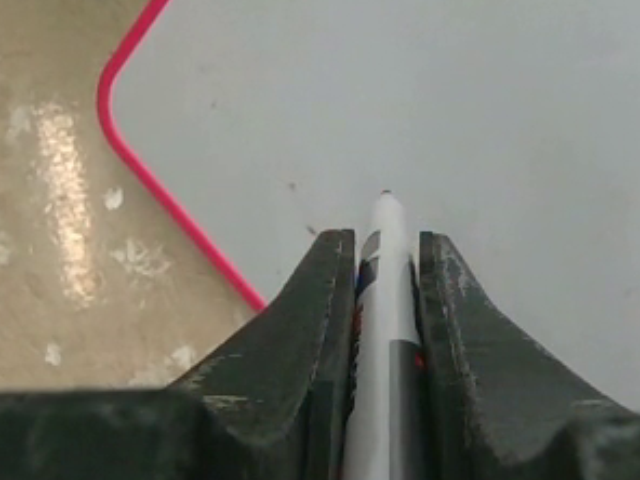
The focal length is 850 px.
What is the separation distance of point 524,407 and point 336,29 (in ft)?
0.737

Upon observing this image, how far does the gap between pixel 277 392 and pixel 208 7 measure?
251mm

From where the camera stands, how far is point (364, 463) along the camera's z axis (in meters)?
0.090

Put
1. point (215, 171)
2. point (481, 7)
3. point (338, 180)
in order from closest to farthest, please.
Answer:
point (481, 7) < point (338, 180) < point (215, 171)

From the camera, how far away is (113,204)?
387 mm

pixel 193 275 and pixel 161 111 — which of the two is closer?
pixel 161 111

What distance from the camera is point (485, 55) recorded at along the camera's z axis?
0.864 ft

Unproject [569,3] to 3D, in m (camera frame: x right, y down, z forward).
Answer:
(0.076, -0.072, 0.247)

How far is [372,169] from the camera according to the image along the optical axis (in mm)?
292

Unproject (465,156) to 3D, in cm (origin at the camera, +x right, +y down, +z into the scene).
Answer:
(4.8, -2.7, 27.5)

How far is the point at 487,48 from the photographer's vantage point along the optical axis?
0.262 m

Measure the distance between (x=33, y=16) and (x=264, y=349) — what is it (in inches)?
14.38

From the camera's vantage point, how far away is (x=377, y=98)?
28.5cm

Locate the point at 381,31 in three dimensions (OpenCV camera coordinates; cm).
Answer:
(2.1, -7.0, 27.8)

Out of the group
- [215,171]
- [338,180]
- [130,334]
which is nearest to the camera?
[338,180]

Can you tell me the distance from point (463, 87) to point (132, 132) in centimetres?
14.2

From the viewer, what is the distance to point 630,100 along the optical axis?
0.807ft

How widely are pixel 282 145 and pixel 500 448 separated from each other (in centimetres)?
25.0

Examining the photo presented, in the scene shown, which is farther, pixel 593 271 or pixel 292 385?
pixel 593 271

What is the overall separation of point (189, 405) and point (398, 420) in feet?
0.207

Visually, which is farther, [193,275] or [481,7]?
[193,275]

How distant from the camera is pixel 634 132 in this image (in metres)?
0.248

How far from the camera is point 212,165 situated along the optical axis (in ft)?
1.067
